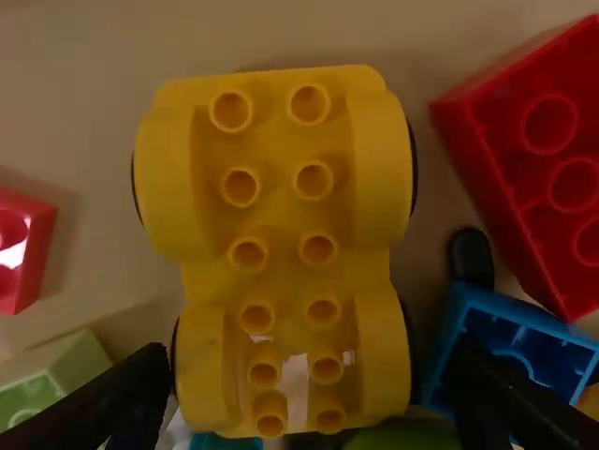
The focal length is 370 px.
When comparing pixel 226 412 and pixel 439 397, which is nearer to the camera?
pixel 226 412

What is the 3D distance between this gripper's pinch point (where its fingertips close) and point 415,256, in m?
0.05

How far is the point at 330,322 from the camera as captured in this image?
87 millimetres

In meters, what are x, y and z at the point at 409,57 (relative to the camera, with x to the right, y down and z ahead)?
(0.028, -0.047, 0.100)

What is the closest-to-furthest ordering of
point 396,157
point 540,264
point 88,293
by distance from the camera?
point 396,157, point 540,264, point 88,293

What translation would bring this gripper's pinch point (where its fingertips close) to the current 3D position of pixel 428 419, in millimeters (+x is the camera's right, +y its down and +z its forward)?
(41, 31, 30)

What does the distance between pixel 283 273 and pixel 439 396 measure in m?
0.06

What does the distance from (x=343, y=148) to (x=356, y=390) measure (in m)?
0.06

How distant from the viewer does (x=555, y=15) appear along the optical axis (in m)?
0.10

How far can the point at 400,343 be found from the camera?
83 millimetres

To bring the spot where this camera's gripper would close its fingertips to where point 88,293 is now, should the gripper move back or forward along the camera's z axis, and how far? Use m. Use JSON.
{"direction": "forward", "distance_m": 0.019}

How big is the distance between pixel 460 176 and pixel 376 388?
0.07 meters

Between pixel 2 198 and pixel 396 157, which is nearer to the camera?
pixel 396 157

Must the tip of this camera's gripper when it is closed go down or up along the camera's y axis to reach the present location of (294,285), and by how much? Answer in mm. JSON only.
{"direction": "up", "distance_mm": 21}

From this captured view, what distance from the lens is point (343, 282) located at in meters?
0.09

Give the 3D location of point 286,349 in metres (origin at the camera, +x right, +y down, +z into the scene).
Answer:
(-0.005, 0.030, 0.090)

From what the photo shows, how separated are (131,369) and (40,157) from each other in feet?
0.23

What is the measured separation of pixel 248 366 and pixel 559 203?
0.09 m

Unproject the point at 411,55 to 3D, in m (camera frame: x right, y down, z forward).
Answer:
(0.029, -0.047, 0.100)

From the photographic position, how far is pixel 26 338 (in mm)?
117

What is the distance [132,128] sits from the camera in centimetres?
10.3

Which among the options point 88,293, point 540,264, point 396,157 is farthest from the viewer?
point 88,293

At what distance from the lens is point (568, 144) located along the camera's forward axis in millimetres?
86

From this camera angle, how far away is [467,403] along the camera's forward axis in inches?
3.31

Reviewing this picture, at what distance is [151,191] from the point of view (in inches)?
2.83

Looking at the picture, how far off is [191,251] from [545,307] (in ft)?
0.33

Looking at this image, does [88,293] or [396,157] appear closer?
[396,157]
